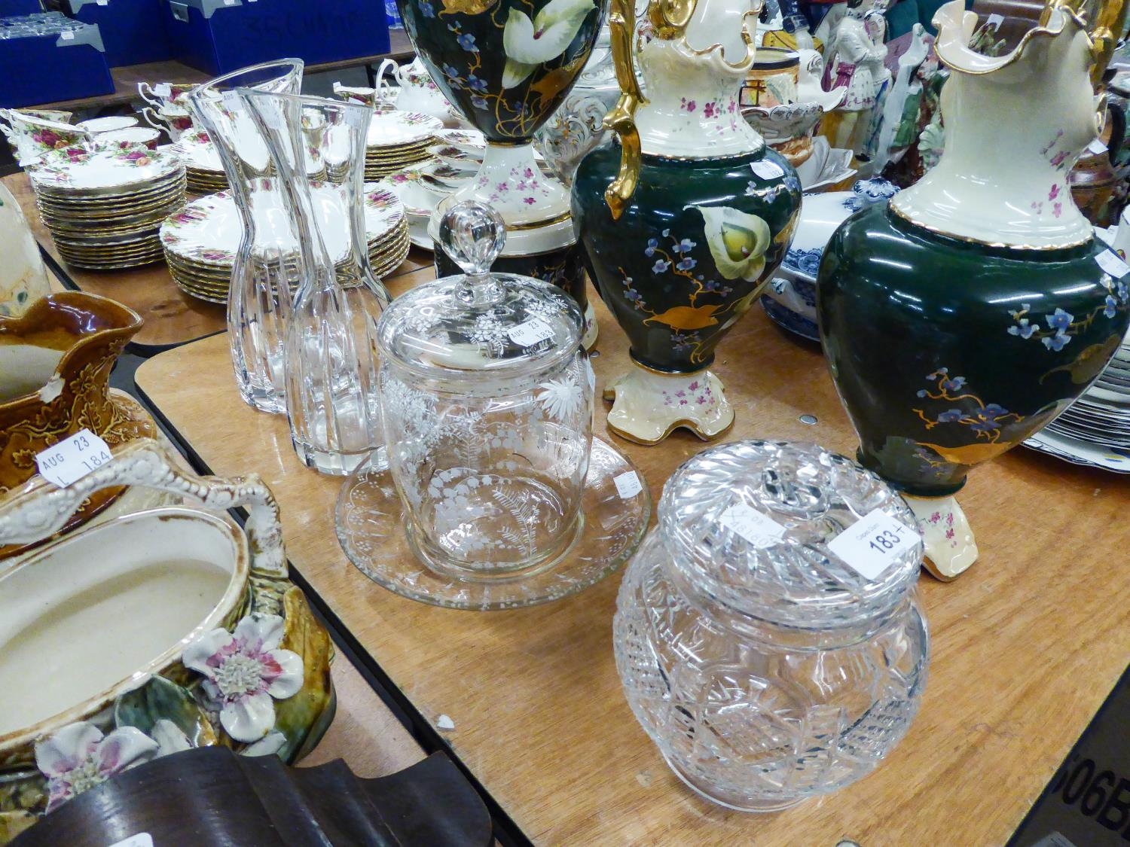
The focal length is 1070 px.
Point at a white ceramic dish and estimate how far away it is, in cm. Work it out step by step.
Location: (226, 226)
Opposite edges: (160, 235), (402, 210)
Apparent size = √((402 - 160)² + (235 - 210)²) = 243 px
True size ≈ 22.8 cm
Distance = focal length · true size / apparent size = 1070 · 22.8 / 243 = 100.4 cm
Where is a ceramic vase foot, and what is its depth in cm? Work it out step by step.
Location: (667, 406)
Opposite edges: (605, 399), (732, 406)
Apparent size = √((732 - 605)² + (406 - 399)²) = 127 px
True size ≈ 10.0 cm
Distance = focal length · true size / apparent size = 1070 · 10.0 / 127 = 84.3 cm
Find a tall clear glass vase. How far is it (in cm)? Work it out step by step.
Location: (328, 277)
Opposite edges: (311, 97), (345, 473)
Apparent size = √((345 - 311)² + (473 - 97)²) = 378 px
True size ≈ 27.8 cm
Distance = focal length · true size / apparent size = 1070 · 27.8 / 378 = 78.7 cm
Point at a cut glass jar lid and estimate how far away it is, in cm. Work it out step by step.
Location: (790, 533)
Opposite edges: (661, 499), (919, 567)
Apparent size = √((919 - 661)² + (567 - 499)²) = 267 px
True size ≈ 13.0 cm
Distance = focal length · true size / apparent size = 1070 · 13.0 / 267 = 52.1 cm
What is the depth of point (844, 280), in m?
0.65
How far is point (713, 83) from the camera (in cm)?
73.4
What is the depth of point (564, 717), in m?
0.62
